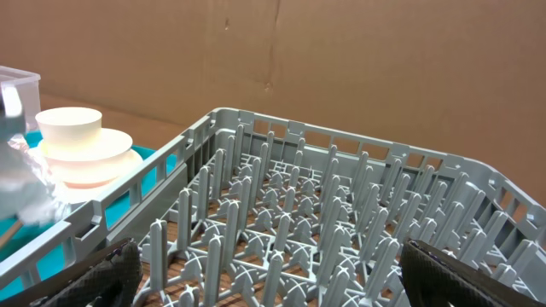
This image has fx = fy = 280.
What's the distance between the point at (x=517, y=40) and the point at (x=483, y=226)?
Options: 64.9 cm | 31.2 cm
31.2 cm

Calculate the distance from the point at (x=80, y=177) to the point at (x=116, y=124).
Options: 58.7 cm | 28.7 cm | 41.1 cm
28.7 cm

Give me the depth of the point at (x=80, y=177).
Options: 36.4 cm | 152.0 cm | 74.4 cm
36.4 cm

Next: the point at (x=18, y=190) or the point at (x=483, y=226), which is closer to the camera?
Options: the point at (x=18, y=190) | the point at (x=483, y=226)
the point at (x=18, y=190)

